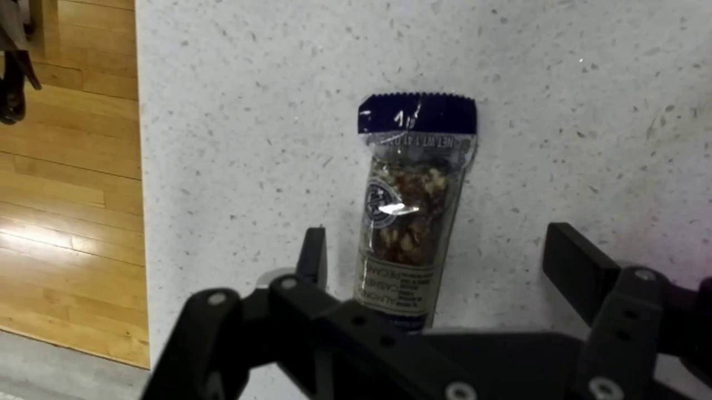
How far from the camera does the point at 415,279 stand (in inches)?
6.50

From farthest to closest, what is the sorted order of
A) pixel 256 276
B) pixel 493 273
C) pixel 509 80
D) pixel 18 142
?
pixel 18 142, pixel 256 276, pixel 493 273, pixel 509 80

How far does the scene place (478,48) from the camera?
15.2cm

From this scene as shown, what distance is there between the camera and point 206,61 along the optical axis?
17.2 cm

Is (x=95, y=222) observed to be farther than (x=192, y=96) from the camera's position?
Yes

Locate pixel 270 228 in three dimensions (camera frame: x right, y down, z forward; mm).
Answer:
(-42, 15, 191)

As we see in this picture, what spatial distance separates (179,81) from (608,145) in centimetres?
17.7

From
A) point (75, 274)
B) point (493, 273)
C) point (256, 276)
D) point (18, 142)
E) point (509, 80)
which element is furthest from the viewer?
point (75, 274)

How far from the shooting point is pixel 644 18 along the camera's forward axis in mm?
140

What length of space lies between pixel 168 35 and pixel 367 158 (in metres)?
0.099

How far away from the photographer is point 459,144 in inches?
6.13

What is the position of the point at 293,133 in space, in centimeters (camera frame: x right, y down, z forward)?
(-2.8, -2.7, 17.5)

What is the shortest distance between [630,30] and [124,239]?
1.462 m

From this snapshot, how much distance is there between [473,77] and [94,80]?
1.306m

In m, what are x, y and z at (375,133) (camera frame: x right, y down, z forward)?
(0.006, -0.024, 0.159)

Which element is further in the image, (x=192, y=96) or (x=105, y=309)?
(x=105, y=309)

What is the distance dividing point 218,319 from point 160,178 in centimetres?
12.1

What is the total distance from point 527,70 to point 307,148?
3.63 inches

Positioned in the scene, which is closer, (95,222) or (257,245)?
(257,245)

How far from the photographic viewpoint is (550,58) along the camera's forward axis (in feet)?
0.487

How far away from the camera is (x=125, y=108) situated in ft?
3.814

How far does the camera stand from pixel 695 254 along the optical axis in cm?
16.0

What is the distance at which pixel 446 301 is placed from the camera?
186 mm
